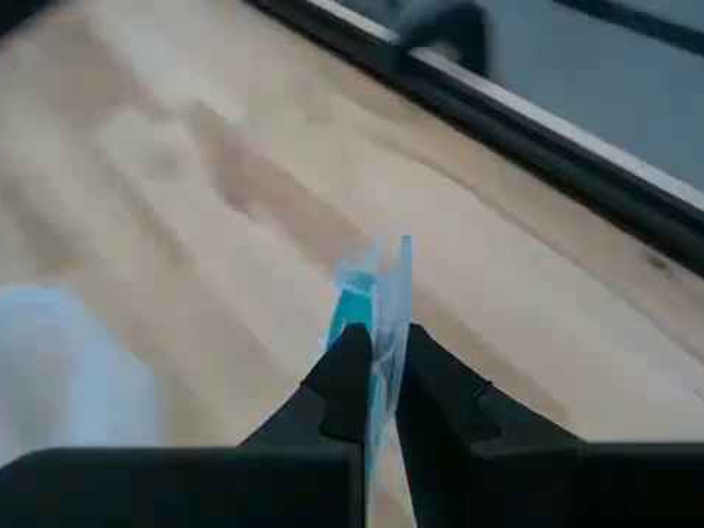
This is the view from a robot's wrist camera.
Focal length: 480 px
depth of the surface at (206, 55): 0.414 m
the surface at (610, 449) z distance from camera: 0.036 m
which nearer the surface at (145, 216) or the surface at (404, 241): the surface at (404, 241)
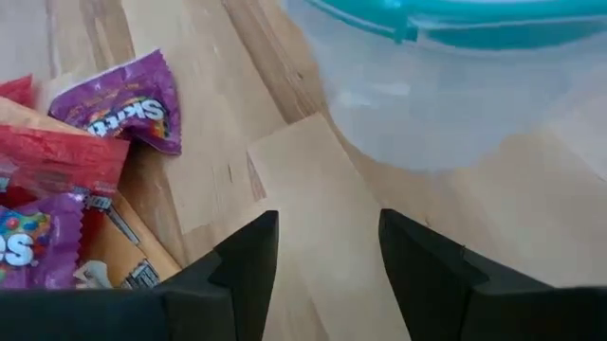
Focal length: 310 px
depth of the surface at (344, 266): 0.128 m
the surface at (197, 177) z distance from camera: 0.159 m
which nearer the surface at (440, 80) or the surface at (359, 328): the surface at (359, 328)
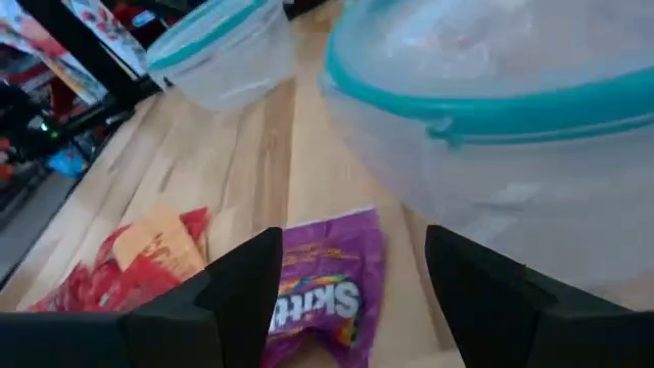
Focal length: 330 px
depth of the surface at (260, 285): 0.081 m
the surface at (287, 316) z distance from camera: 0.134 m
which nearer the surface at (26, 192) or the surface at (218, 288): the surface at (218, 288)
